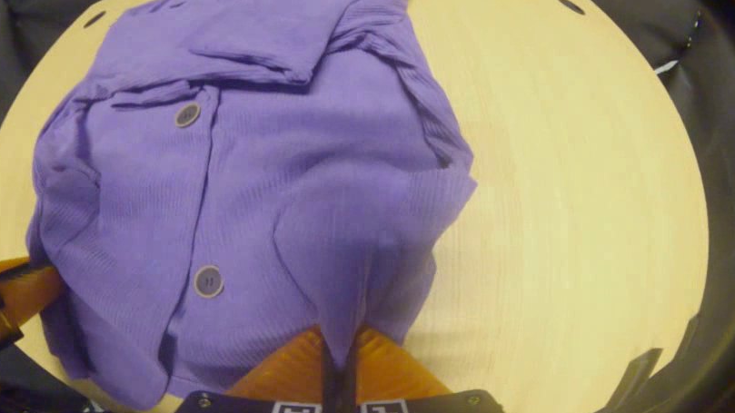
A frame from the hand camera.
Does the gap between the lens and the spot at (401, 144) exceed 3 inches?
=> Yes
Can you tell me which is farther away, the spot at (385, 12) or the spot at (184, 151)?
=> spot at (385, 12)
What distance is there between the spot at (385, 12) and the spot at (186, 364) (inches)? Number only.
=> 13.1
does the spot at (137, 83) sit closer to the lens than the spot at (243, 352) does
=> No
